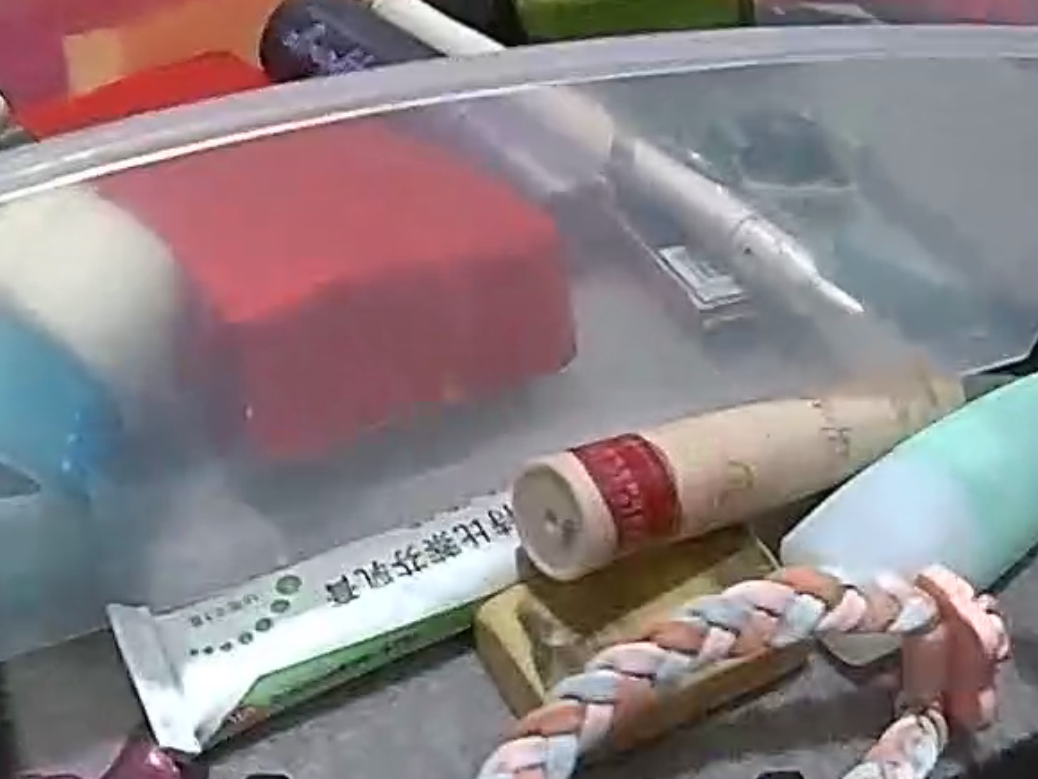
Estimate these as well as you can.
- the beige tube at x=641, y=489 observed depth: 0.13 meters
